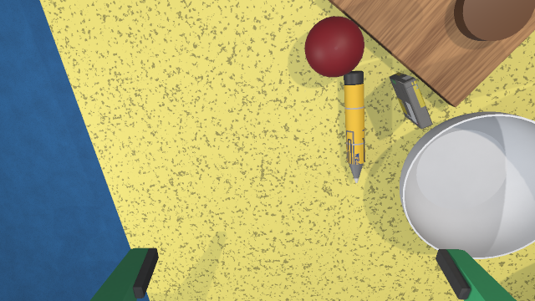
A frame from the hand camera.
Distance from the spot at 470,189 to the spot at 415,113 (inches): 4.5
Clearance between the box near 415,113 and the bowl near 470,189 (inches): 0.3
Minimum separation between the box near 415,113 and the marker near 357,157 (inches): 0.9
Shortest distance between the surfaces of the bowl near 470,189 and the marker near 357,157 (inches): 1.3
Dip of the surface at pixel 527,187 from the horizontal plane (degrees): 52
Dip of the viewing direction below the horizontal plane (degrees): 71
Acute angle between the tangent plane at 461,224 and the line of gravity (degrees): 42
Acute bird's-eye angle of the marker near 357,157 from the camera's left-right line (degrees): 84
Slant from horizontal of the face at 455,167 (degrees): 0
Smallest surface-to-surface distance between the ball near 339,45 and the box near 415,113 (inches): 1.3
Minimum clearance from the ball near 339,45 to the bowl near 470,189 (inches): 3.2
